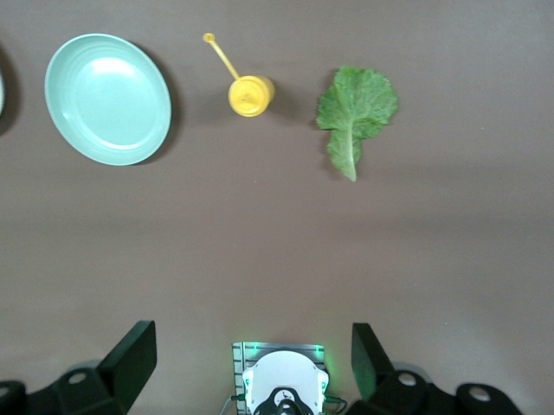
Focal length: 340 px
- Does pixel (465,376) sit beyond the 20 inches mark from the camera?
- Yes
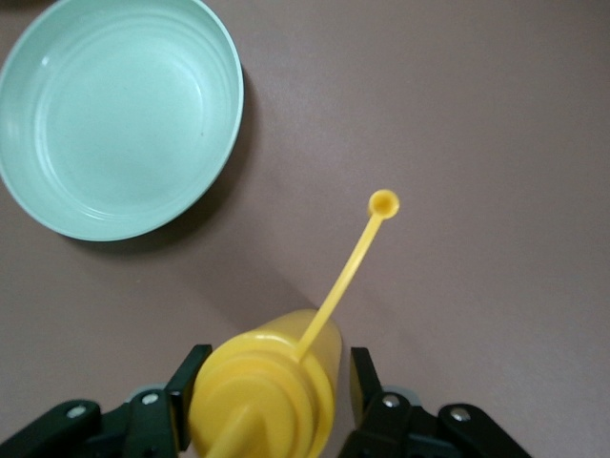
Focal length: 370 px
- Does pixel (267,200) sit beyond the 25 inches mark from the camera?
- No
